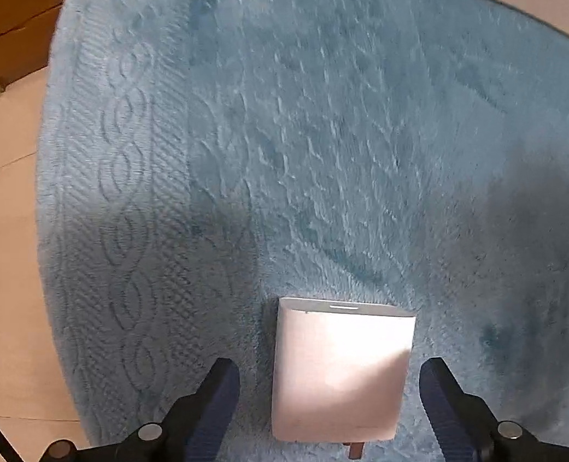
<question>What depth would a depth sensor at the camera report for pixel (248, 389)? (Unit: inches)</question>
<answer>5.6</answer>
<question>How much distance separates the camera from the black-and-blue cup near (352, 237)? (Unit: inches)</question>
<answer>Not in view</answer>
<question>Distance of the blue cloth near (326, 159) relative to pixel (423, 275)? (Unit: inches)</question>
<answer>2.9</answer>
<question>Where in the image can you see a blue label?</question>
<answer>No blue label in view</answer>
